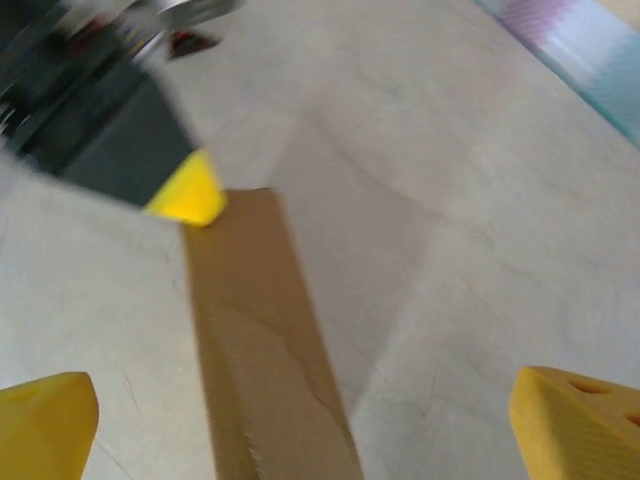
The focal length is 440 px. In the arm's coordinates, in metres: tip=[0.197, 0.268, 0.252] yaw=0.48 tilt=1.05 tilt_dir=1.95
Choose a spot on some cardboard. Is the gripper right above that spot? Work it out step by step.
Cardboard: pixel (282, 441)
Spot straight below the gripper: (263, 446)
Error right in the picture ≈ 0.007 m
Error up in the picture ≈ 0.002 m
Picture right, in the arm's axes = (cos(yaw), sin(yaw)) = (cos(0.48), sin(0.48)) = (0.887, 0.462)
Picture up, in the arm's axes = (-sin(yaw), cos(yaw)) = (-0.462, 0.887)
Move = error right × picture right + error up × picture up = 0.007 × (0.887, 0.462) + 0.002 × (-0.462, 0.887) = (0.005, 0.005) m
Target = tip + move = (0.197, 0.268) + (0.005, 0.005) = (0.202, 0.273) m
Length of the move = √(0.005² + 0.005²) = 0.007 m
Lined up (within 0.02 m)? 0.007 < 0.02, so yes
